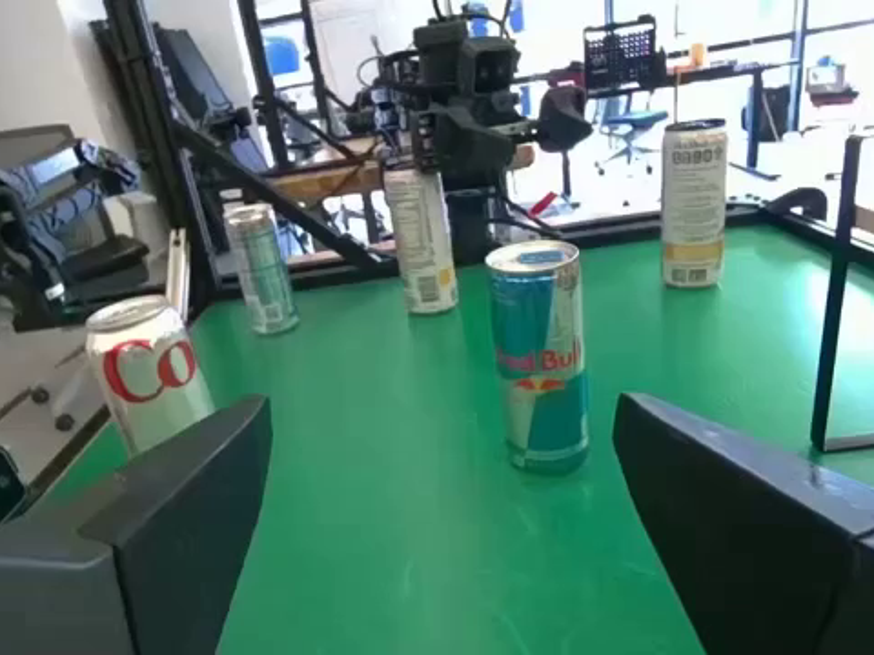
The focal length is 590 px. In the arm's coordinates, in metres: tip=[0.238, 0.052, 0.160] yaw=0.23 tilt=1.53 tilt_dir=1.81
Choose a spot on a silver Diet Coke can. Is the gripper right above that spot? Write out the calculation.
Silver Diet Coke can: at (139, 346)
Going straight down, the gripper lands: below the image
Error right in the image ≈ -0.191 m
Error up in the image ≈ 0.247 m
Image right, in the arm's axes = (cos(yaw), sin(yaw)) = (cos(0.23), sin(0.23)) = (0.974, 0.228)
Image up, in the arm's axes = (-sin(yaw), cos(yaw)) = (-0.228, 0.974)
Move = error right * image right + error up * image up = -0.191 * (0.974, 0.228) + 0.247 * (-0.228, 0.974) = (-0.242, 0.197) m
Target = tip + move = (0.238, 0.052) + (-0.242, 0.197) = (-0.004, 0.249) m
Distance to move = sqrt((-0.242)^2 + 0.197^2) = 0.312 m
Lined up (within 0.02 m)? 0.312 >= 0.02, so no
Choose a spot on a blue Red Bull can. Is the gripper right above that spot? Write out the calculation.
Blue Red Bull can: at (536, 270)
Going straight down, the gripper lands: below the image
Error right in the image ≈ 0.053 m
Error up in the image ≈ 0.206 m
Image right, in the arm's axes = (cos(yaw), sin(yaw)) = (cos(0.23), sin(0.23)) = (0.974, 0.228)
Image up, in the arm's axes = (-sin(yaw), cos(yaw)) = (-0.228, 0.974)
Move = error right * image right + error up * image up = 0.053 * (0.974, 0.228) + 0.206 * (-0.228, 0.974) = (0.005, 0.213) m
Target = tip + move = (0.238, 0.052) + (0.005, 0.213) = (0.243, 0.265) m
Distance to move = sqrt(0.005^2 + 0.213^2) = 0.213 m
Lined up (within 0.02 m)? 0.213 >= 0.02, so no
